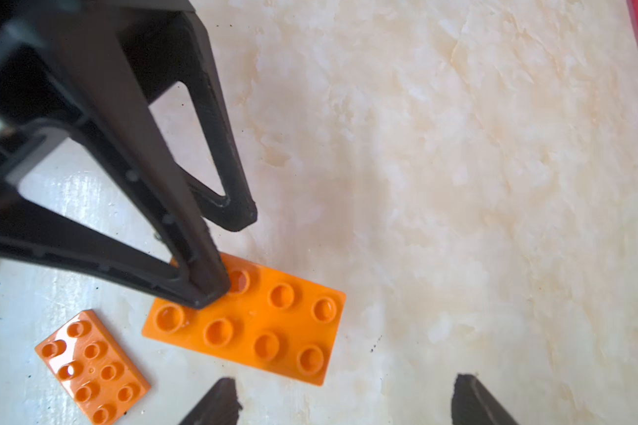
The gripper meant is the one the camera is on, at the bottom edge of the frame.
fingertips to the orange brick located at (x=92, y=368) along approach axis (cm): 8.0
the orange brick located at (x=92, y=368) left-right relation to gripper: left
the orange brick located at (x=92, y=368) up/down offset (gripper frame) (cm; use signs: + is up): -8.9
